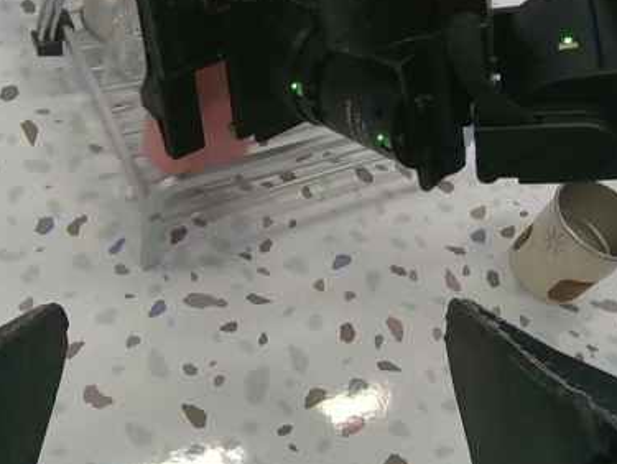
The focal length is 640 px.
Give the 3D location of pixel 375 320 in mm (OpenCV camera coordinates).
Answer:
(50, 66, 488)

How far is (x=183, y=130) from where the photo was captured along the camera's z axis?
358mm

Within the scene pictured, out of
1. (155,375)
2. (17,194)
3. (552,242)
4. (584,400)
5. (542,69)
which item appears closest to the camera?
(584,400)

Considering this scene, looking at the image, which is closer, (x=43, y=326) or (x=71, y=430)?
(x=43, y=326)

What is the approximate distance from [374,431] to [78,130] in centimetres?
32.4

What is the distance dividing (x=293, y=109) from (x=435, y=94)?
0.089 metres

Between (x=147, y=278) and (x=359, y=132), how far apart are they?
22.7 cm

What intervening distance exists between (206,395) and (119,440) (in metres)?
0.060

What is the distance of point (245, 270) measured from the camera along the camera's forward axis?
0.481 meters

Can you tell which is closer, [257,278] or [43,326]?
[43,326]

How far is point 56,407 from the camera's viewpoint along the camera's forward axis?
0.392 metres

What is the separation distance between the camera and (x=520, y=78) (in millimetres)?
259

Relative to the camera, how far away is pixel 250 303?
46.7 cm

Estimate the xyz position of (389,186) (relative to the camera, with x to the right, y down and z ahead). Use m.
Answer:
(0.071, -0.040, 0.568)

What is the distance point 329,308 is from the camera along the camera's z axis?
1.583 feet

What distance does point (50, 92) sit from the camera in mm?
525

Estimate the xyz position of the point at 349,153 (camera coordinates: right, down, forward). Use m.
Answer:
(0.037, -0.070, 0.575)

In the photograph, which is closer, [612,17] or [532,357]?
[532,357]

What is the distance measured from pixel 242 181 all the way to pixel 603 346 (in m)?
0.324

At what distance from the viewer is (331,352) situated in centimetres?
46.3

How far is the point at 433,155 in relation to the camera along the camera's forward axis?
0.958 ft

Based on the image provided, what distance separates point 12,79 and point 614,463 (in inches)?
21.68

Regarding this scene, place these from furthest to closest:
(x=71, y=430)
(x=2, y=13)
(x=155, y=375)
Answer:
(x=2, y=13)
(x=155, y=375)
(x=71, y=430)
